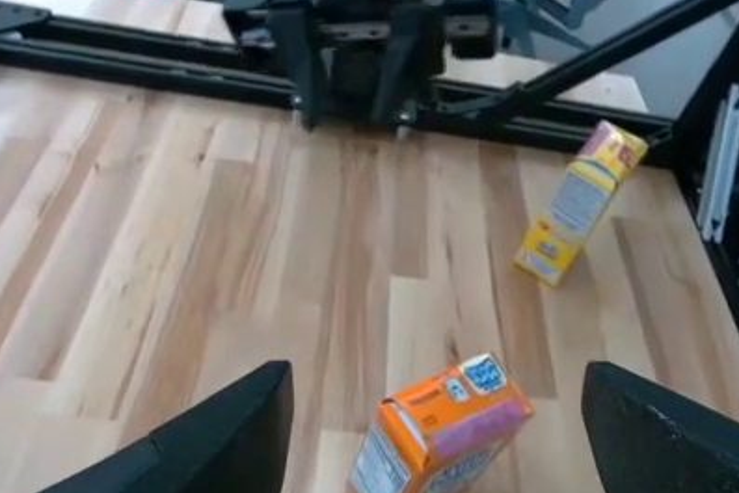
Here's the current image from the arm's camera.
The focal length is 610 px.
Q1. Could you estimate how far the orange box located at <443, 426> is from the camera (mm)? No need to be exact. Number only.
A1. 290

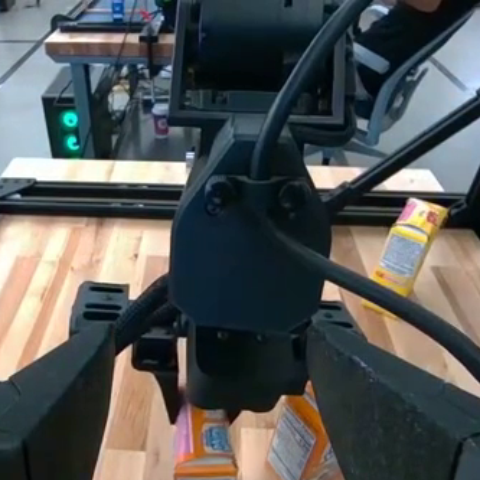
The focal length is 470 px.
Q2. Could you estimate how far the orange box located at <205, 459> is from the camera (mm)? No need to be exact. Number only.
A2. 287

